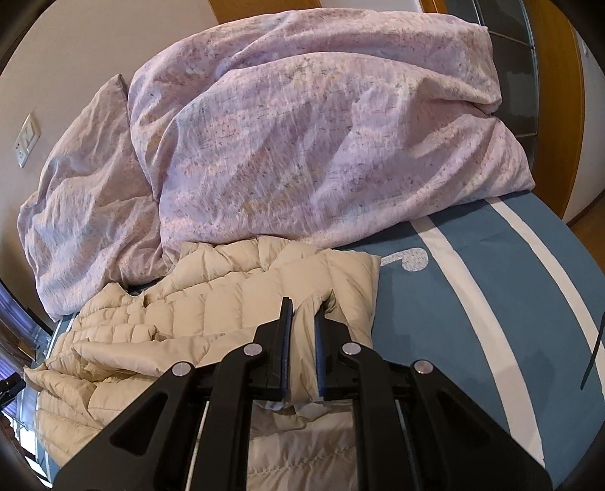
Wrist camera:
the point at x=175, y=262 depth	33 centimeters
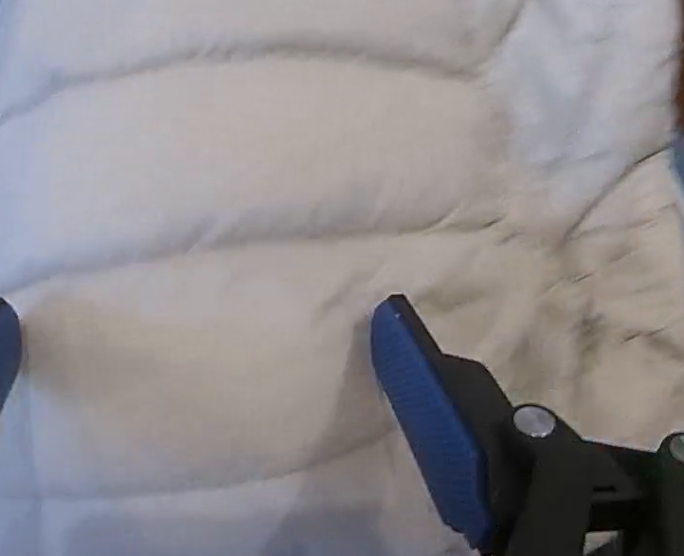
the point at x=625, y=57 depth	20 centimeters
